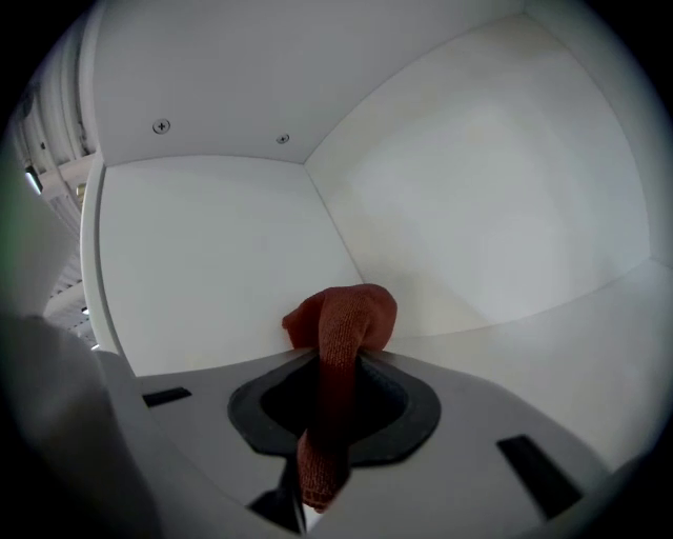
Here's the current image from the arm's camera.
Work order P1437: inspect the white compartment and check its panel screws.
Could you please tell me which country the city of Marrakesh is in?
Morocco

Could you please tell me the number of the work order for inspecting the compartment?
The work order number is P1437.

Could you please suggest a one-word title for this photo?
Grasp

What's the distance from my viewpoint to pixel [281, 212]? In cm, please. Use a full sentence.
In this image, the depth of pixel [281, 212] is roughly 16.3cm.

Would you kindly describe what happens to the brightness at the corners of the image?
They fade to black.

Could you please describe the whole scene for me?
A gripper with dark pads is holding a rust-red piece of knitted fabric. Around it are the plain white panels of a box-like compartment, with two screws visible in the upper panel. Part of a room can be seen past the left edge.

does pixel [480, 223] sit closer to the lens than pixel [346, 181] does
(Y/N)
Y

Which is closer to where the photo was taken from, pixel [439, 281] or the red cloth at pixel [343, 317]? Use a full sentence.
Of pixel [439, 281] and the red cloth at pixel [343, 317], the camera is closer to the red cloth at pixel [343, 317].

